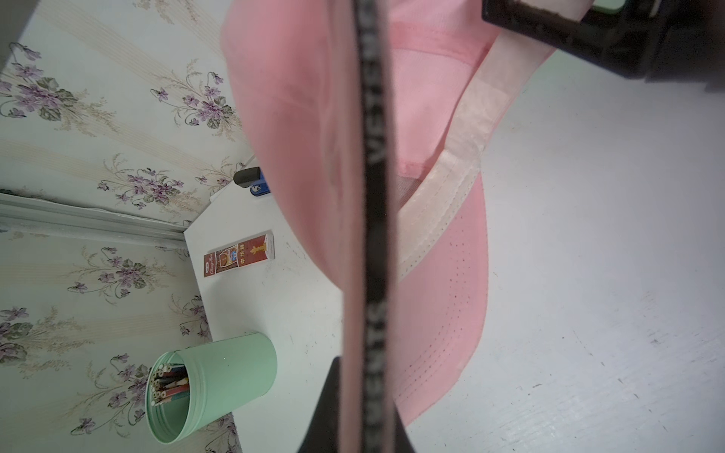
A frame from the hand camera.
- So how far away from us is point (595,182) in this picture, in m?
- 0.310 m.
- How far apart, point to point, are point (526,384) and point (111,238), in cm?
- 79.2 cm.
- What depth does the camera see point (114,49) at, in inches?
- 14.8 in.
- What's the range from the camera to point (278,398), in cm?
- 44.8 cm.
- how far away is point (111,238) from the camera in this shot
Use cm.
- 55.1 cm.
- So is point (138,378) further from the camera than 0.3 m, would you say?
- Yes.
